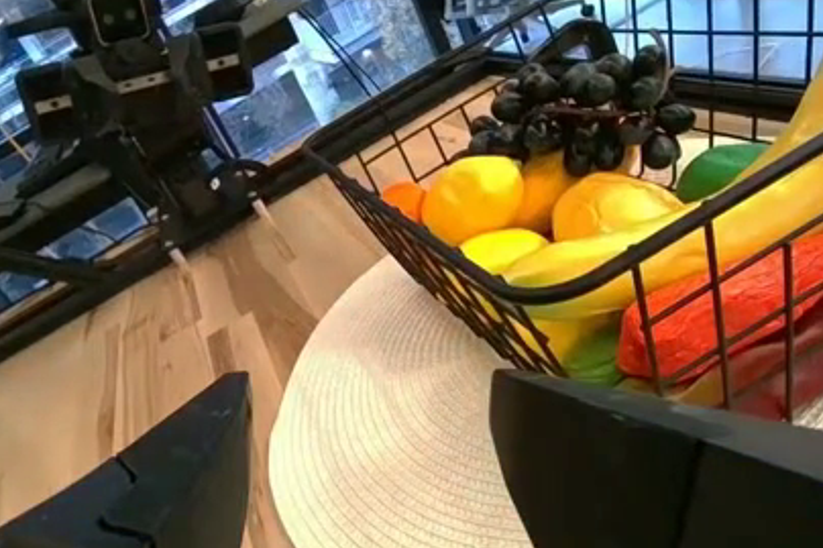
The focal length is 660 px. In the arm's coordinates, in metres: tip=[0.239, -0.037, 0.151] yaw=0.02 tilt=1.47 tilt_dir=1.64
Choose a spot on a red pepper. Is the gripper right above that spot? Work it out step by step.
Red pepper: pixel (752, 304)
Spot straight below the gripper: below the picture
Gap right in the picture ≈ 0.114 m
Gap up in the picture ≈ 0.126 m
Picture right, in the arm's axes = (cos(yaw), sin(yaw)) = (cos(0.02), sin(0.02)) = (1.000, 0.020)
Picture up, in the arm's axes = (-sin(yaw), cos(yaw)) = (-0.020, 1.000)
Move = gap right · picture right + gap up · picture up = 0.114 · (1.000, 0.020) + 0.126 · (-0.020, 1.000) = (0.111, 0.128) m
New position = tip + move = (0.239, -0.037) + (0.111, 0.128) = (0.350, 0.091) m
Distance to move = √(0.111² + 0.128²) = 0.169 m
Lined up (within 0.02 m)? 0.169 ≥ 0.02, so no
